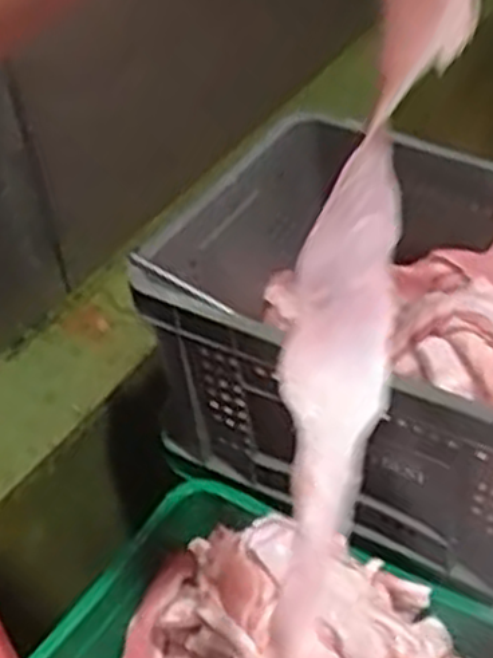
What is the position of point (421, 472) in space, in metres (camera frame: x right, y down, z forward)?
(0.172, 0.142, 0.984)

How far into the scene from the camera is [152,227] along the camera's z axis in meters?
1.398

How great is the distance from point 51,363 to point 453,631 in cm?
59.7

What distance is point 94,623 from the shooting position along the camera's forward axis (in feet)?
3.735

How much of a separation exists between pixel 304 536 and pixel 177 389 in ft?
2.100

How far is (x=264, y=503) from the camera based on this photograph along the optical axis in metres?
1.123

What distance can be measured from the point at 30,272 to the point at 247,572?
500 mm

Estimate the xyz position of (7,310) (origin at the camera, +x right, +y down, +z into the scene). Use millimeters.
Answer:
(-300, -23, 1291)

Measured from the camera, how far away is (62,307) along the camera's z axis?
136.4cm

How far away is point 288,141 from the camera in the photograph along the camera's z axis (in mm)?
1214

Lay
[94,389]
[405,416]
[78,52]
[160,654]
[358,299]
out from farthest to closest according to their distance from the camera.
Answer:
[78,52] > [94,389] > [160,654] > [405,416] > [358,299]

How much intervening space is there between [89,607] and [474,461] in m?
0.487

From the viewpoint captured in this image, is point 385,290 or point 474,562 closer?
point 385,290

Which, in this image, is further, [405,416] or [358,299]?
[405,416]

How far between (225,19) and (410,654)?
2.561 feet

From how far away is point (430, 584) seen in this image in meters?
1.015

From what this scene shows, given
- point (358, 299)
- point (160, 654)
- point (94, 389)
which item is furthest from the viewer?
point (94, 389)

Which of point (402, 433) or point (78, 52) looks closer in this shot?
point (402, 433)

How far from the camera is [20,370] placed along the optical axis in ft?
4.259

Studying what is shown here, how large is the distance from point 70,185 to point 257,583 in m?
0.719

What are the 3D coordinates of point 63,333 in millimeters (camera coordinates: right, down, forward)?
(-237, 6, 1327)

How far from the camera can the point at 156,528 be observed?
118.1 cm

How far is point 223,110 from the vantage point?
4.322 ft
